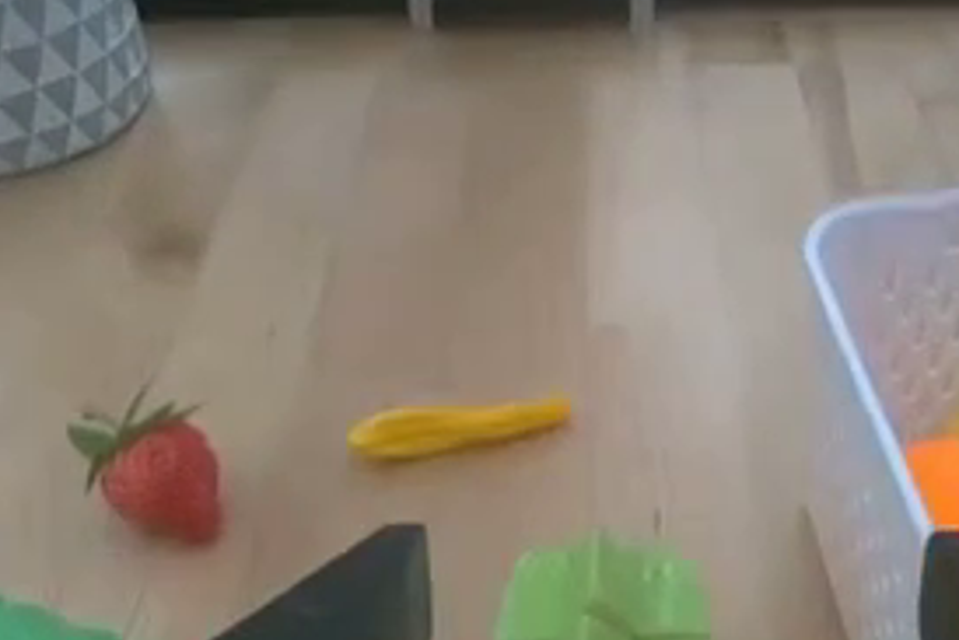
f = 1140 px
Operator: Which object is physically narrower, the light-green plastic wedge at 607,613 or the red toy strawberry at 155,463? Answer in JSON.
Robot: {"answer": "red toy strawberry"}
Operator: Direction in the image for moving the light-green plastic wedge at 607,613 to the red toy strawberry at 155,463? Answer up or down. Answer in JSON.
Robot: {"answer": "up"}
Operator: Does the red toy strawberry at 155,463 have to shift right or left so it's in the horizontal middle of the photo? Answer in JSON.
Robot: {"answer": "right"}
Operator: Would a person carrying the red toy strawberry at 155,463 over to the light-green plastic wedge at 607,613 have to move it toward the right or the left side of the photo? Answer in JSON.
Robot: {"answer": "right"}
